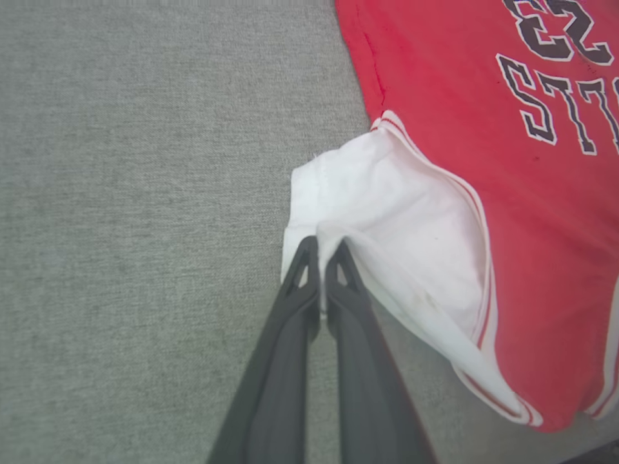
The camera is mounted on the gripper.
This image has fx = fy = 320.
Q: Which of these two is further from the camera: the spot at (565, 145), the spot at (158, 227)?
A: the spot at (565, 145)
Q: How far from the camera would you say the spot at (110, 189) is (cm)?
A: about 14.7 cm
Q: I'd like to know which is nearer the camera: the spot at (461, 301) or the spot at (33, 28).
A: the spot at (461, 301)
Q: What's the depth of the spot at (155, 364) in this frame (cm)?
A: about 13.4 cm
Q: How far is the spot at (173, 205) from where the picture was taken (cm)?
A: about 14.9 cm
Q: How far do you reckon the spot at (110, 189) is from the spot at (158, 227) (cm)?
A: about 2.8 cm
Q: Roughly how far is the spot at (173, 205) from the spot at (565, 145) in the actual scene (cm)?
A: about 23.3 cm
